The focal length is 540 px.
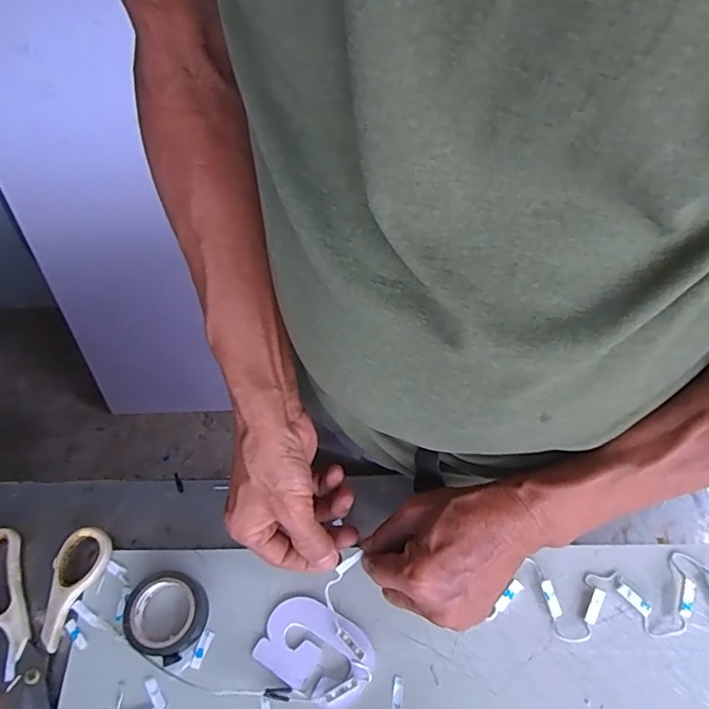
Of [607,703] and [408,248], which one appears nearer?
[408,248]

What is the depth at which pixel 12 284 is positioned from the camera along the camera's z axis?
5.410 feet

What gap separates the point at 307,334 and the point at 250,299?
8.1 cm

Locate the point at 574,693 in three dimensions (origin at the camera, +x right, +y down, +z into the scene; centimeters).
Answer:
(15.7, 24.3, 36.6)

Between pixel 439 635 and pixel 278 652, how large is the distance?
0.398 ft

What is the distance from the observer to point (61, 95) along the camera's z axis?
3.057 feet

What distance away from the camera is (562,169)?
0.716 ft

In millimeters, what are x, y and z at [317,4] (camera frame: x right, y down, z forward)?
(-12, -120, 192)

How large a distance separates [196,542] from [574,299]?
13.98 inches

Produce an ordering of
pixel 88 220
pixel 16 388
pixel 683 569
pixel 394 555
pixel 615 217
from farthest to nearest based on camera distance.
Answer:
1. pixel 16 388
2. pixel 88 220
3. pixel 683 569
4. pixel 394 555
5. pixel 615 217

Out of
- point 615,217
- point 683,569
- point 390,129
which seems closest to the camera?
point 390,129

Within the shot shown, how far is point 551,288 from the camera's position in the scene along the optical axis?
245 mm

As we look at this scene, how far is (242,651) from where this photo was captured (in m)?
0.393

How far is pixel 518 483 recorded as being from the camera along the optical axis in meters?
0.335

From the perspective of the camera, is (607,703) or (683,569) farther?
(683,569)

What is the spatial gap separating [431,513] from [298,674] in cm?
16.4

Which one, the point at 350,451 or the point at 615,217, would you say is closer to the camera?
the point at 615,217

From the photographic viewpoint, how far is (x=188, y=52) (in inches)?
13.23

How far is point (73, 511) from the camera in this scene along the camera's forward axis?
18.29 inches

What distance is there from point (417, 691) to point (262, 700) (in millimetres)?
112

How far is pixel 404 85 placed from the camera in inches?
7.59

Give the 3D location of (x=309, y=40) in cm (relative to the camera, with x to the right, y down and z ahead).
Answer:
(-1.7, -11.6, 20.7)

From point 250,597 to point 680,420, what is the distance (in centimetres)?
33.0
